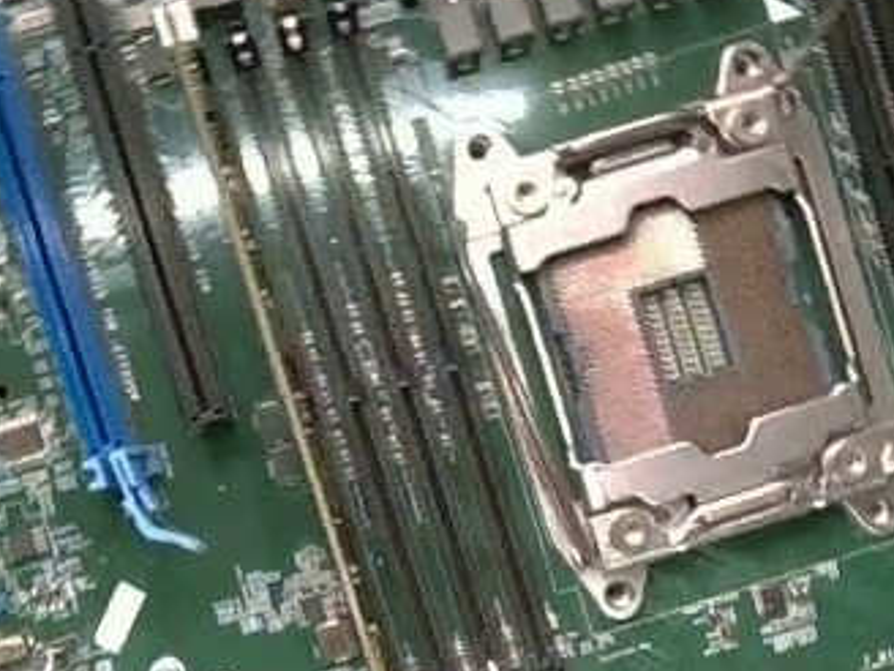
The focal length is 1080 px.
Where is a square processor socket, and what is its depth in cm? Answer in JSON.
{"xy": [696, 380], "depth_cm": 21.6}
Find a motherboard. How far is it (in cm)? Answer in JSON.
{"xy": [235, 347], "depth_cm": 21.7}
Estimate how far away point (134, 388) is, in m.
0.218
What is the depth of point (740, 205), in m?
0.214
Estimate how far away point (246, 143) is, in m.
0.214
